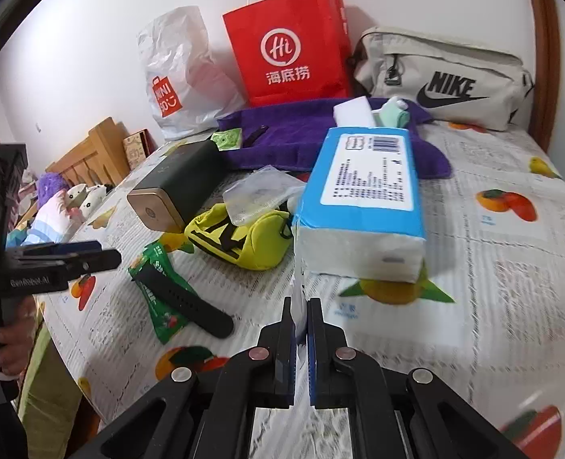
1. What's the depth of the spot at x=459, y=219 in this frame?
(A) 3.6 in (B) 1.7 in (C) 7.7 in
(C)
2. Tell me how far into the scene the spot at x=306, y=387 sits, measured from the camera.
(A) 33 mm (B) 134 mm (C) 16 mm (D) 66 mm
(B)
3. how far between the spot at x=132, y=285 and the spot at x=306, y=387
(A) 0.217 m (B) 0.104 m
(A)
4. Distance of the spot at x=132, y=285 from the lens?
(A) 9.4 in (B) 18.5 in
(A)
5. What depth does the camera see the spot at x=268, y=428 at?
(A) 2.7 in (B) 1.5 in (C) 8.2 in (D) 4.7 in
(D)
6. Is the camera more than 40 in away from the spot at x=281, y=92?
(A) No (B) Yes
(A)
